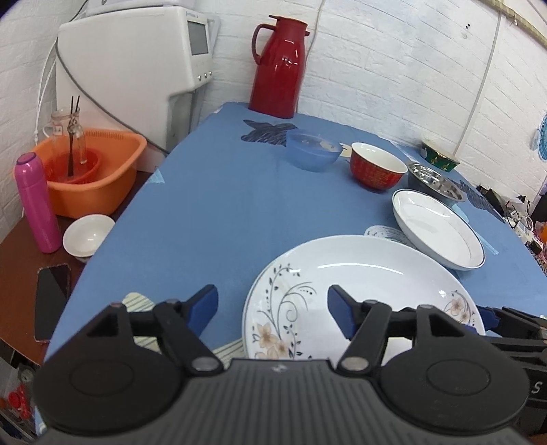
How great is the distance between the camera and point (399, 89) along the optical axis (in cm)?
70.2

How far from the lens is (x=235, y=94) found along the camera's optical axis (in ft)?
2.356

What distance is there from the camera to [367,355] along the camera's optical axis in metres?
0.063

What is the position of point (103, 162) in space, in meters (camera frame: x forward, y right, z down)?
(0.549, -0.485, -0.176)

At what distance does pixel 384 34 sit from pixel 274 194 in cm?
70.5

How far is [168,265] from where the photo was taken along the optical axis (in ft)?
0.665

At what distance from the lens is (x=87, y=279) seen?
16.5 centimetres

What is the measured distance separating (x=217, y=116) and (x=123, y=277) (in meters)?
0.493

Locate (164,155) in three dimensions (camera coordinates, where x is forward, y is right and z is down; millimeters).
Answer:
(607, -313, -189)

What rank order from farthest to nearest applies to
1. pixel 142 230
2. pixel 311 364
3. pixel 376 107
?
pixel 376 107 > pixel 142 230 > pixel 311 364

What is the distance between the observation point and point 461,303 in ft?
0.539

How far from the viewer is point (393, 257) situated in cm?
20.1

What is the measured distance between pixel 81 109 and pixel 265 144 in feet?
1.783

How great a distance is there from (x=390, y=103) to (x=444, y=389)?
89.2 centimetres

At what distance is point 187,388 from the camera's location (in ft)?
0.157

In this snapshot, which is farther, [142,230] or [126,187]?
[126,187]

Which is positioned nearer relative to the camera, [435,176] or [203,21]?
[435,176]

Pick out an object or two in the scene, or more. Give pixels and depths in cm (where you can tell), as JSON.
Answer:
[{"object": "blue tablecloth", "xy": [212, 219], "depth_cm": 26.3}, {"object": "blue bowl", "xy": [313, 150]}, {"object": "floral plate", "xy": [369, 291], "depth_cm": 19.2}]
